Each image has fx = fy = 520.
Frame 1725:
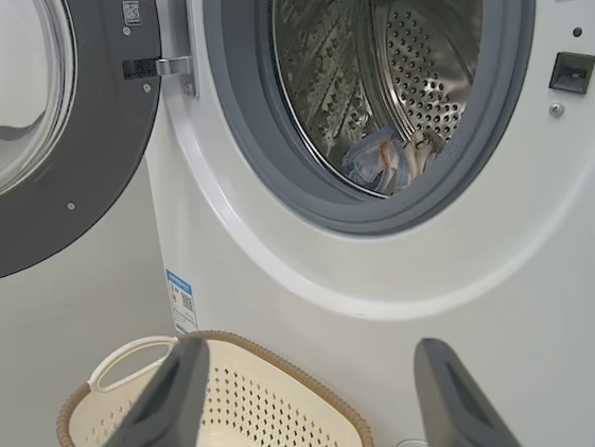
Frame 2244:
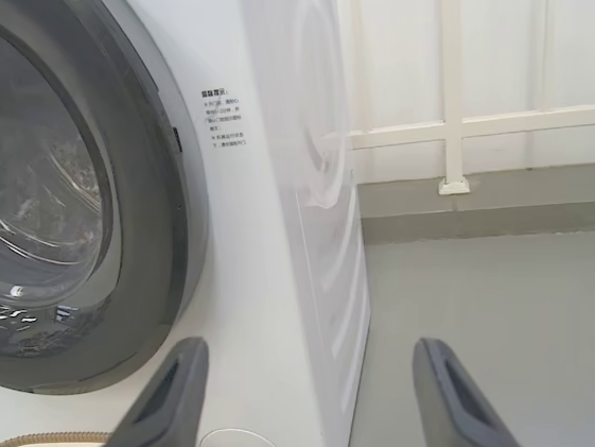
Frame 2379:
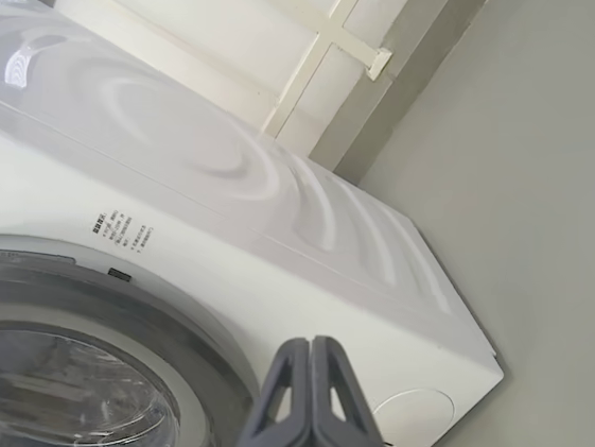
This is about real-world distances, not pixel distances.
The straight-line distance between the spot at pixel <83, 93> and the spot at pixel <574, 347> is 0.55 meters.
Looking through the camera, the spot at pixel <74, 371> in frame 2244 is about 0.50 meters away.
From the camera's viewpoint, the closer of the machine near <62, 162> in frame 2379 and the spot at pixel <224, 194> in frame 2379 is the machine near <62, 162> in frame 2379.
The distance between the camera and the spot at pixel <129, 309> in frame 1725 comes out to 0.87 meters.
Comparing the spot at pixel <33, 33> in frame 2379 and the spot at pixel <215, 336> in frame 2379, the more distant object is the spot at pixel <33, 33> in frame 2379.
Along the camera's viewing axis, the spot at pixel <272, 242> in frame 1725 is 0.56 meters out.
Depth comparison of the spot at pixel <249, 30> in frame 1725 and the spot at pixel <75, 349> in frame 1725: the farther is the spot at pixel <75, 349> in frame 1725.
